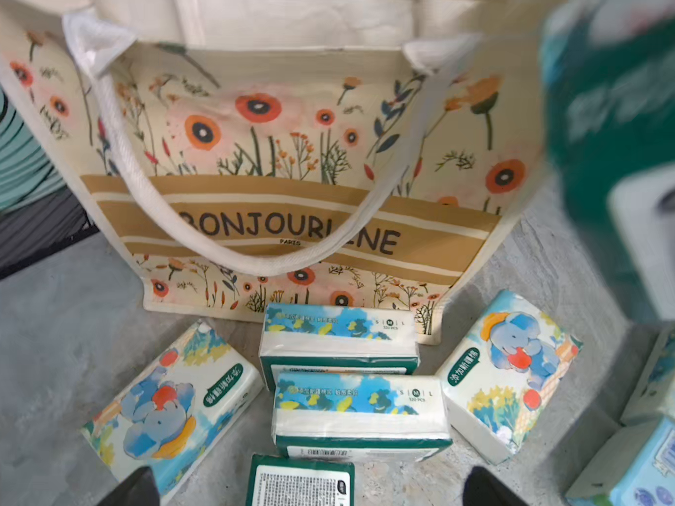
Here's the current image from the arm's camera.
1. Set the gripper width for the white-blue floral pack at x=167, y=419: how wide is it?
94mm, roughly.
